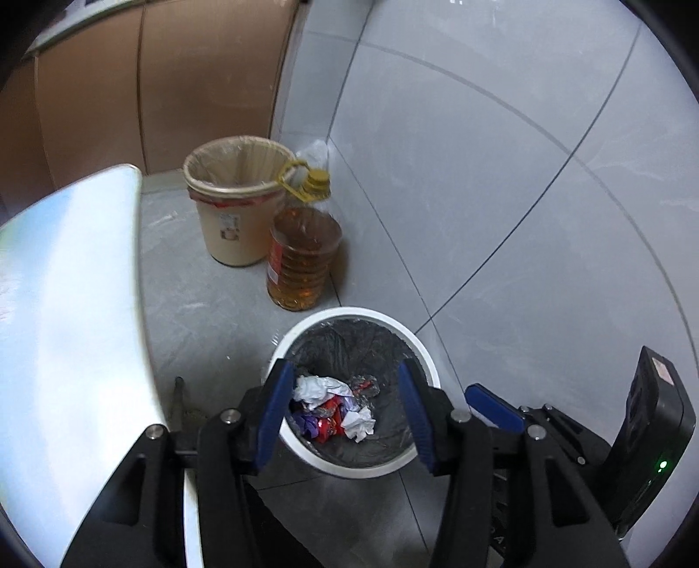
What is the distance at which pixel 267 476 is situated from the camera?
43.6cm

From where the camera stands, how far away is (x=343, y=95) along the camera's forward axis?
55.5 centimetres

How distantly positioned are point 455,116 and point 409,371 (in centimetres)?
33.5

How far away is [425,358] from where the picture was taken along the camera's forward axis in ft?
1.282

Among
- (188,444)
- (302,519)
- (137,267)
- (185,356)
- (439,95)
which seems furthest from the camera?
(185,356)

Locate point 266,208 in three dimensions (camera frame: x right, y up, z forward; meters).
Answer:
(-0.172, 0.186, 0.543)

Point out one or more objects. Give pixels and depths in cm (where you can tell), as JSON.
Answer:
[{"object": "tiled wall", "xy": [503, 175], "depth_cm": 23.6}, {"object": "glossy printed counter", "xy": [74, 306]}, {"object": "beige bin", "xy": [234, 206], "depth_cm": 50.1}, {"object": "large oil bottle", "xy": [304, 258], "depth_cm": 53.0}, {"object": "white bin", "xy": [350, 315], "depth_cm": 39.9}]

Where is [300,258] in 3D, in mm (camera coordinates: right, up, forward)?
(-90, 70, 529)

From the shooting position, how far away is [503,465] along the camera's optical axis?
66mm

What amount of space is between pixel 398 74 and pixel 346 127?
0.773ft

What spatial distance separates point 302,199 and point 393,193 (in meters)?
0.159

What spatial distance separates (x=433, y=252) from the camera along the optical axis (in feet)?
1.206

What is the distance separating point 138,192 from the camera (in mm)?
173

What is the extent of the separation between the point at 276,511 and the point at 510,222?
62.2 cm

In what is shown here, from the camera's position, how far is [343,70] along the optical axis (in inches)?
19.98

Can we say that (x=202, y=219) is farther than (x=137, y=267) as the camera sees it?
Yes

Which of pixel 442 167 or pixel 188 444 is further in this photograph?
pixel 442 167

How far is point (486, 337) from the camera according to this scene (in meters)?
0.291
